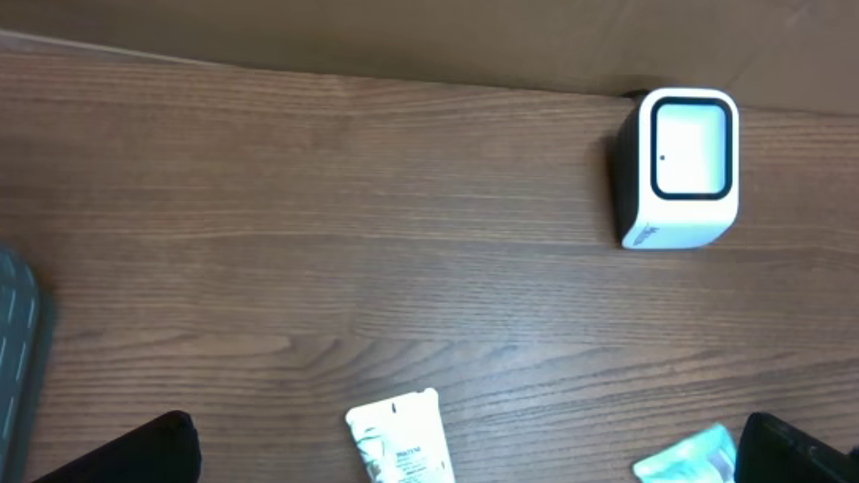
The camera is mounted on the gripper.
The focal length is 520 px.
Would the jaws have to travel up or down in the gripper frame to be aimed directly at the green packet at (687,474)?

The gripper should go down.

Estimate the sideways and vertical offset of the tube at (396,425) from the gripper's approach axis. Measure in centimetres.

It's 5 centimetres left and 21 centimetres down in the gripper's frame.

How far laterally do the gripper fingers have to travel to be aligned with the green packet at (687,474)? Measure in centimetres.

I'd say 19 centimetres right.

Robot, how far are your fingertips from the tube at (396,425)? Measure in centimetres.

About 30 centimetres straight-line.

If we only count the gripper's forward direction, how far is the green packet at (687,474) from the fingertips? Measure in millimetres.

Around 228 millimetres to go.

